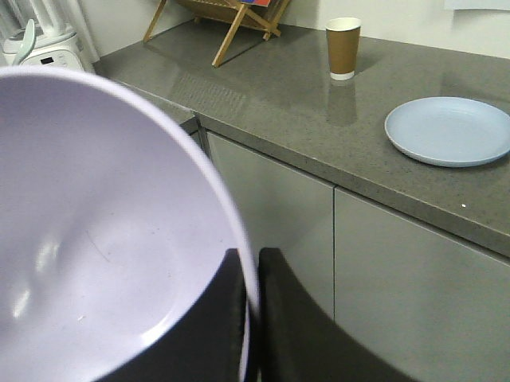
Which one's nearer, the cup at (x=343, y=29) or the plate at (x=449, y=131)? plate
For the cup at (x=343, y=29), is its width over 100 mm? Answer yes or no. no
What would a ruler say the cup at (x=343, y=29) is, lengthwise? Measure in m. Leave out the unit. 0.149
